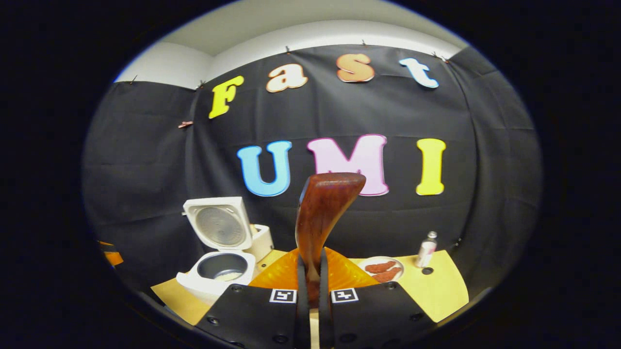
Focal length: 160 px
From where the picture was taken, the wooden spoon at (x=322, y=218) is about 3.4 in away.
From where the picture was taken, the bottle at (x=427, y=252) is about 15.4 in away.
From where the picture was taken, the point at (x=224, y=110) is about 31.6 in away.
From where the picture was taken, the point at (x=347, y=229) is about 28.0 in away.
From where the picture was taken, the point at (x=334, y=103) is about 26.5 in away.
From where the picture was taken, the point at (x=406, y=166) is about 24.0 in away.
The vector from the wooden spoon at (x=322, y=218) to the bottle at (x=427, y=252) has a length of 23.7 in.
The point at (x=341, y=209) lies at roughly 3.4 in from the camera.
